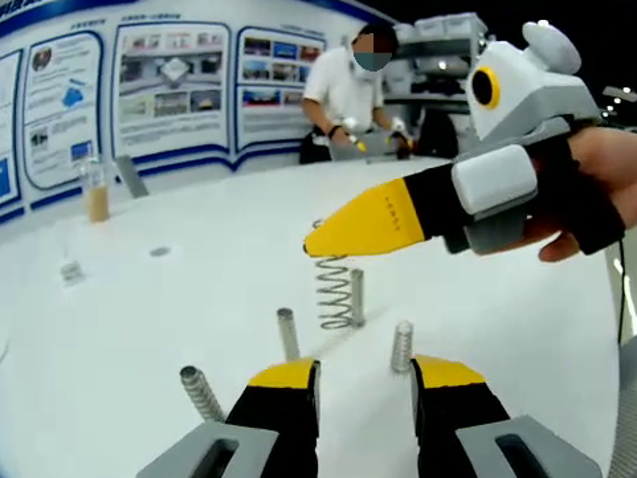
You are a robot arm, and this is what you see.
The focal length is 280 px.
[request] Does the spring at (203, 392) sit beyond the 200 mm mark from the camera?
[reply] No
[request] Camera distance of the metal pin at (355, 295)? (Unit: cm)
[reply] 24.5 cm, roughly.
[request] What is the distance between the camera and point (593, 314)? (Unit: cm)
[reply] Roughly 20.0 cm.
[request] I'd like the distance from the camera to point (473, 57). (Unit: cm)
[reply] About 158.1 cm from the camera.
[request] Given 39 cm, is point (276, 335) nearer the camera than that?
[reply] Yes
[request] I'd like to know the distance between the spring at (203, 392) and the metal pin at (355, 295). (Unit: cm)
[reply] 15.3 cm
